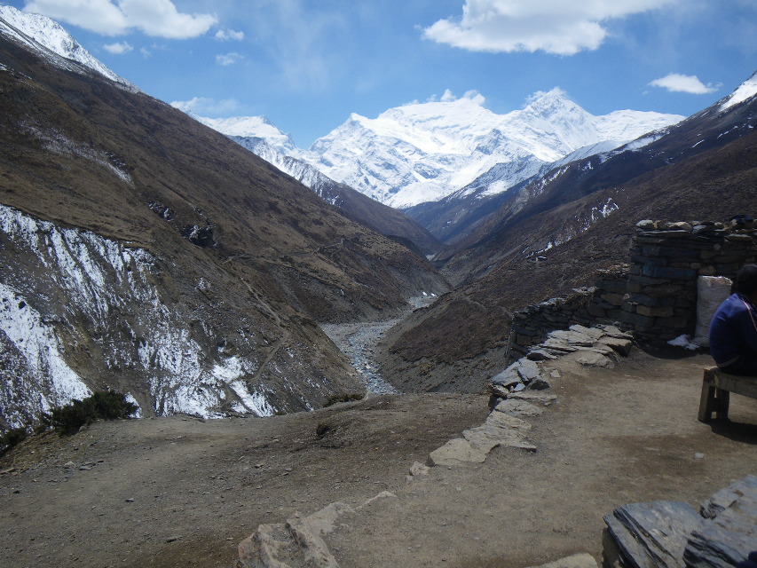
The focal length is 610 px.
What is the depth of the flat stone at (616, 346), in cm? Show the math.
Endpoints: (601, 337), (629, 354)
True size ≈ 36.9 cm
Apparent size = sqrt((629 - 601)^2 + (354 - 337)^2) = 33 px
Distance from the camera = focal length * true size / apparent size = 610 * 36.9 / 33 = 682.1 cm
